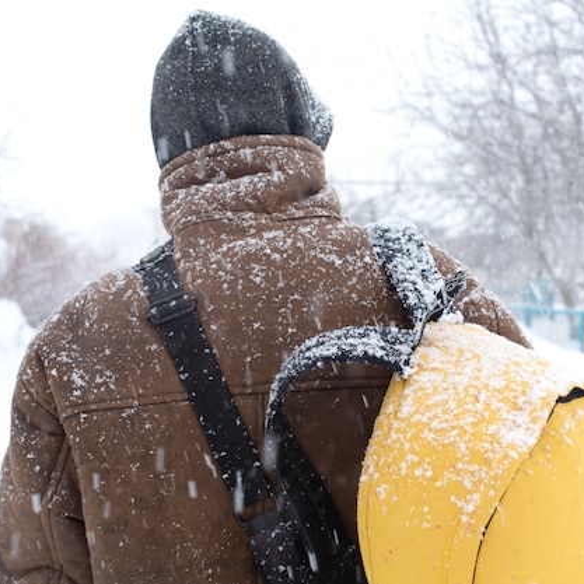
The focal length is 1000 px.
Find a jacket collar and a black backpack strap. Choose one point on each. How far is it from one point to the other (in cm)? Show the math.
Jacket collar: at (245, 182), depth ≈ 115.1 cm
Black backpack strap: at (202, 376), depth ≈ 108.3 cm
Gap across the image ≈ 22.1 cm
Depth gap = 115.1 - 108.3 = 6.8 cm
Straight-line distance = sqrt(gap across the image^2 + depth gap^2) = sqrt(22.1^2 + 6.8^2) = 23.1 cm
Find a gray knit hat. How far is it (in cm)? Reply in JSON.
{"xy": [228, 88], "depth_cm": 120.3}
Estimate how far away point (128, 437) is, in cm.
109.0
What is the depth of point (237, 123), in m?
1.202
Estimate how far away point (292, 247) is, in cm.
113.7
